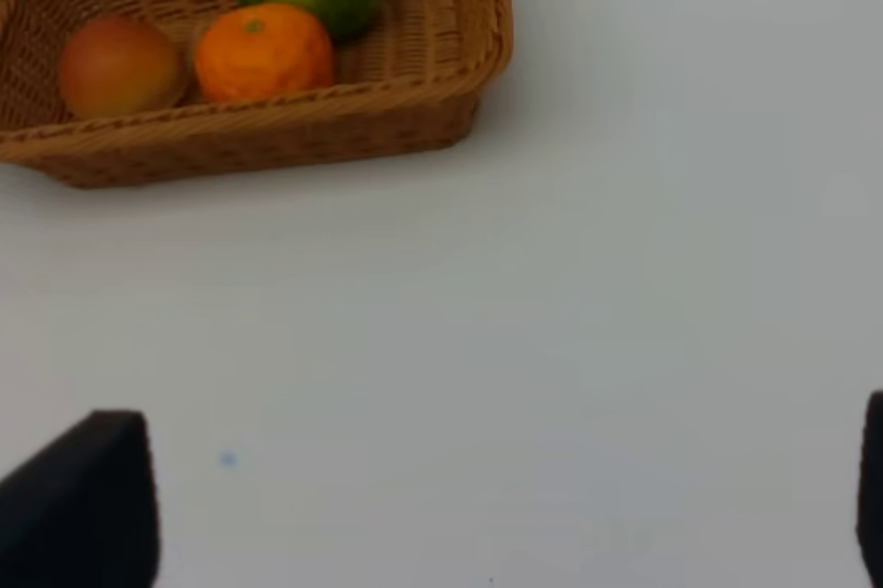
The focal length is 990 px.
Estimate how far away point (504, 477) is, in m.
0.412
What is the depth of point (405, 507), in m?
0.410
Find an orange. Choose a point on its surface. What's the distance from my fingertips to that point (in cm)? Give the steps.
Where the fingertips would meet: at (510, 453), depth ≈ 12.0 cm
Orange: at (265, 50), depth ≈ 52.0 cm
Ahead = object depth - fingertip depth = 52.0 - 12.0 = 40.0 cm
Right of the fingertips ≈ -11.2 cm
Down from the fingertips ≈ -10.7 cm
Straight-line distance = sqrt(ahead^2 + right^2 + down^2) = sqrt(40.0^2 + (-11.2)^2 + (-10.7)^2) = 42.9 cm
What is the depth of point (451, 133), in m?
0.530
